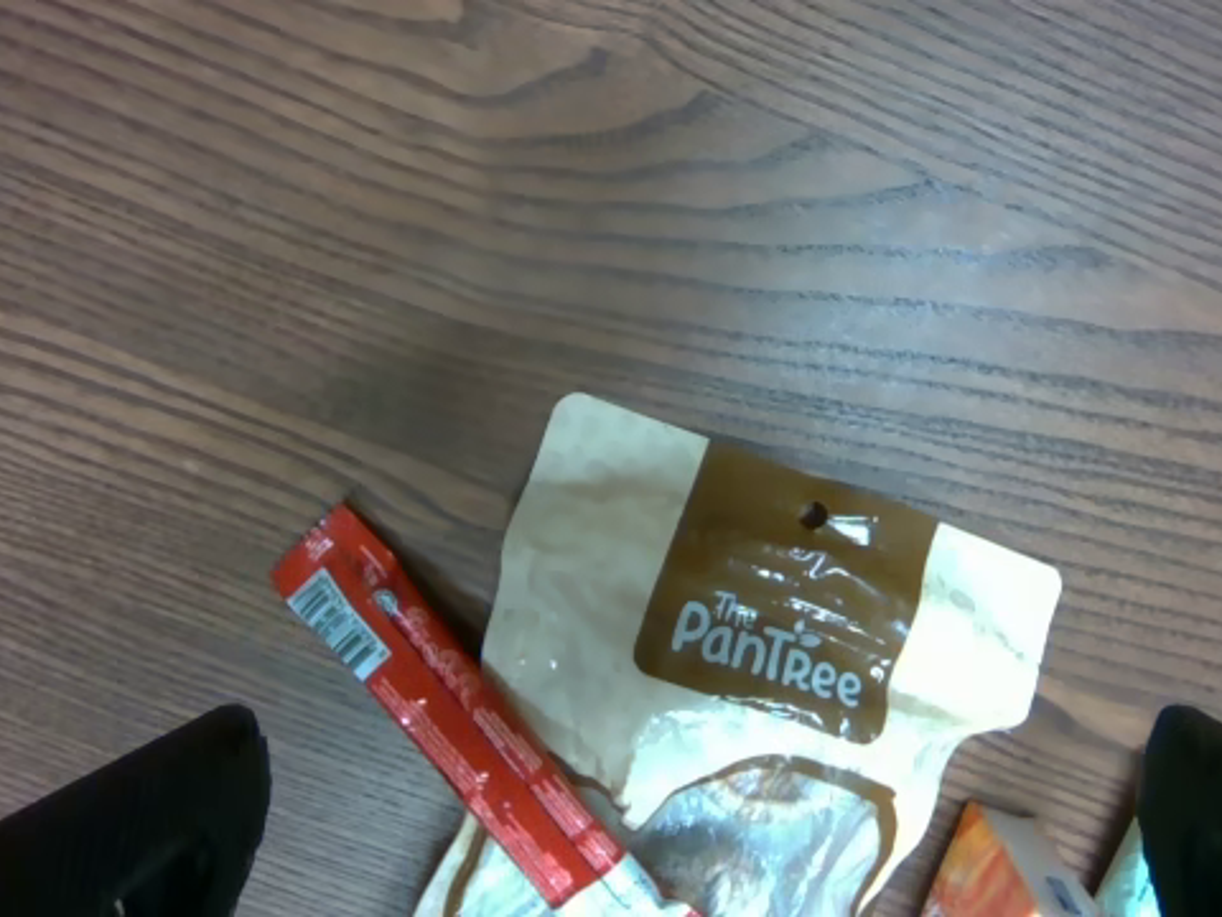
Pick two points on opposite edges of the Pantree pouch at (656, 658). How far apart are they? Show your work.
True size ~ 13.4 cm
Opposite edges: (496, 604), (947, 757)
Size in pixels = sqrt((947 - 496)**2 + (757 - 604)**2) = 476 px
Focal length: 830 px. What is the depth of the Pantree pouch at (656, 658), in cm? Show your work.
Distance = focal length * true size / size in pixels = 830 * 13.4 / 476 = 23.4 cm
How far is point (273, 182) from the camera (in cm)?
22.0
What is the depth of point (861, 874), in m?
0.240
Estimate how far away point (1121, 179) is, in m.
0.224
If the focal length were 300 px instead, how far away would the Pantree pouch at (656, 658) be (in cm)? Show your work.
Distance = focal length * true size / size in pixels = 300 * 13.4 / 476 = 8.4 cm
